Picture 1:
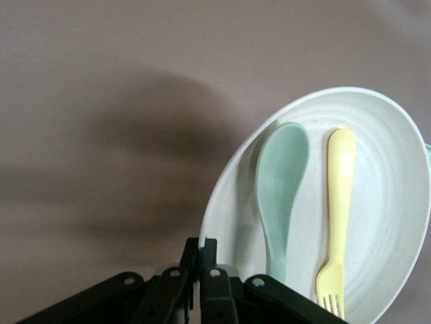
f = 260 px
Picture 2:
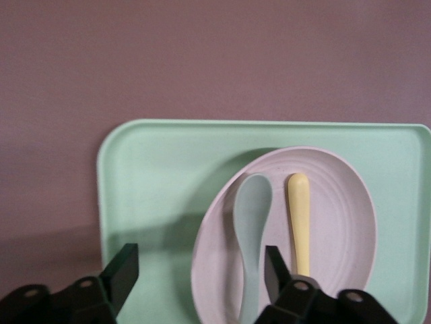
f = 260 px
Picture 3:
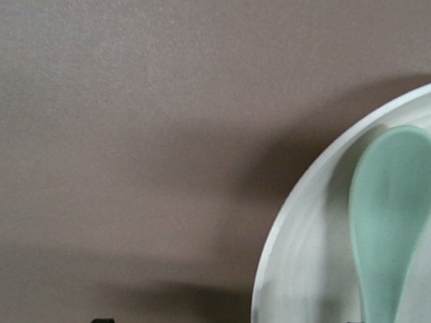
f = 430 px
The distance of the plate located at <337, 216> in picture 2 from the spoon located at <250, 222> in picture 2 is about 108mm.
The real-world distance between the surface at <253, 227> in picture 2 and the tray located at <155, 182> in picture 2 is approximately 87mm.
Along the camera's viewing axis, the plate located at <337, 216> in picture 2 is 265mm out.
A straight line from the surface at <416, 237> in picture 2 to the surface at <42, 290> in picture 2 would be 394mm long.
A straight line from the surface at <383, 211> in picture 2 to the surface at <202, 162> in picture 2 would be 230mm long.
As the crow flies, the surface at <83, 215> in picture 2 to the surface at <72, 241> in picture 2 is 21mm.
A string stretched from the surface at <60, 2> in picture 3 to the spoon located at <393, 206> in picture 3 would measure 160mm.
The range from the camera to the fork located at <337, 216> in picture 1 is 199mm.
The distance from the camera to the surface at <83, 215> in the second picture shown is 197mm.
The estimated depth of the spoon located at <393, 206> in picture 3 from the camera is 174mm.
